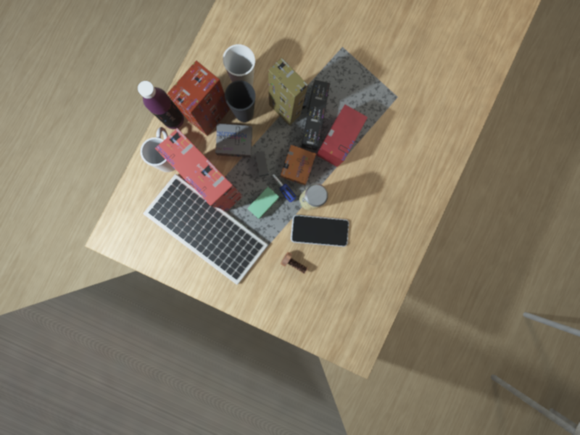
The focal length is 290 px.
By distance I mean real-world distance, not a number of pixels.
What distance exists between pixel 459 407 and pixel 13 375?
1880 mm

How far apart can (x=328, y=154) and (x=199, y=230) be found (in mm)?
382

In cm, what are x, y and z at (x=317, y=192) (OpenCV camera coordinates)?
(6.1, -5.6, 64.8)

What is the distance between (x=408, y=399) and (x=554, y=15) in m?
2.281

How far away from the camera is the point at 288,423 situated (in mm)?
695

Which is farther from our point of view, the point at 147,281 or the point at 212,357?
the point at 147,281

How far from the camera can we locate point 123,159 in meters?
1.472

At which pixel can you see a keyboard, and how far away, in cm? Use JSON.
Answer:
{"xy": [206, 229], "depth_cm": 74.8}

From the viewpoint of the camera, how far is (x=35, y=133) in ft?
4.753

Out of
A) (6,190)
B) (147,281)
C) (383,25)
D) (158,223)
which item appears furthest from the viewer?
(6,190)

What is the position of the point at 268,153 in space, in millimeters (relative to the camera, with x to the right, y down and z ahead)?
(-57, -172, 778)

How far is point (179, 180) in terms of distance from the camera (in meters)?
0.747

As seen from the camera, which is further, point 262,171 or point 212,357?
point 212,357

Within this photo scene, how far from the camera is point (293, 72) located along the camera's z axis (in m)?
0.611

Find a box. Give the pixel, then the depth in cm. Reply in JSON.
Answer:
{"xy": [233, 141], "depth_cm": 74.7}

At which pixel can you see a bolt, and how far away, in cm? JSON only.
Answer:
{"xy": [293, 263], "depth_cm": 74.7}

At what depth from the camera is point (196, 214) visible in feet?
2.443

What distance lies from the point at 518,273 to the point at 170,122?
1.851 metres

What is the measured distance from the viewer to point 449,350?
155.1 cm

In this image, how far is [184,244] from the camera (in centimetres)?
74.4
